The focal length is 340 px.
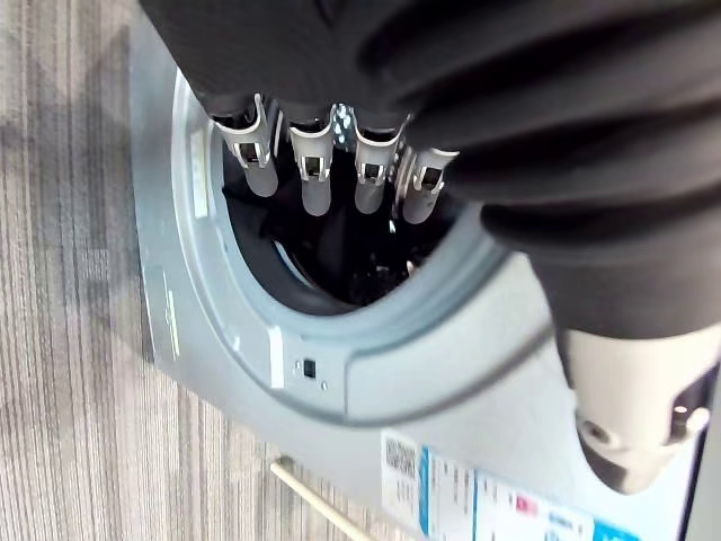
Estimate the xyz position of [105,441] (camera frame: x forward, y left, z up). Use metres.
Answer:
(0.534, 0.415, -0.250)

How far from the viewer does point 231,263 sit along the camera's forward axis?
0.36 m

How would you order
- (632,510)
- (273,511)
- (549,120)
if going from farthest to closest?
(273,511), (632,510), (549,120)

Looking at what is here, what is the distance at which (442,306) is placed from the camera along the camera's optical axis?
18.7 centimetres

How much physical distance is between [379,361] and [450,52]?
0.657ft

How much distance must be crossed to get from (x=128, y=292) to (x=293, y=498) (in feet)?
1.96

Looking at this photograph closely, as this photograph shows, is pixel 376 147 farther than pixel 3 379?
No

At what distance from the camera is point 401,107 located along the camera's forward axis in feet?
0.20

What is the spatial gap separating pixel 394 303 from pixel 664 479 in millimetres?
140

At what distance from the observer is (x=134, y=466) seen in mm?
565

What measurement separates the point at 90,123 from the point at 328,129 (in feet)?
1.87

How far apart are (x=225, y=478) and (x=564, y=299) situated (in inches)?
31.93

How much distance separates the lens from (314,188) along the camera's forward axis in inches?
6.60

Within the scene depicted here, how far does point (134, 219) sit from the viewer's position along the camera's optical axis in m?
0.55

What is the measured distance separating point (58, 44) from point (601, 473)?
74.4 cm

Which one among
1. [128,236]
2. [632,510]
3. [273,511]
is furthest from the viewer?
[273,511]

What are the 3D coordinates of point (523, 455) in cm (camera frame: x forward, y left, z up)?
(15.6, -7.0, -8.0)

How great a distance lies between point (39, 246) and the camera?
1.550 ft

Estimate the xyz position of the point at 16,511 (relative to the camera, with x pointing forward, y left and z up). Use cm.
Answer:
(46.3, 49.7, -32.2)

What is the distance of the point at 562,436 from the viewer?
0.14 m

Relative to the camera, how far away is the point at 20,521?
0.47 metres

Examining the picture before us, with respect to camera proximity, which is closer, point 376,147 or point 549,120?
point 549,120

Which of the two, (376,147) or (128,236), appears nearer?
(376,147)
